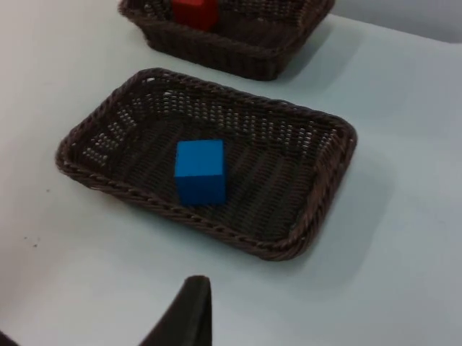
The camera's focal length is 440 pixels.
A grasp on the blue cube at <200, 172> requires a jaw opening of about 0.05 m.
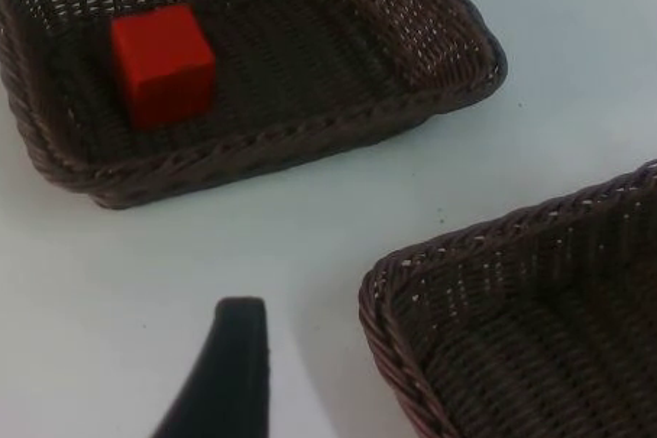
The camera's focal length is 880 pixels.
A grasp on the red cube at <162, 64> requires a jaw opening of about 0.06 m.
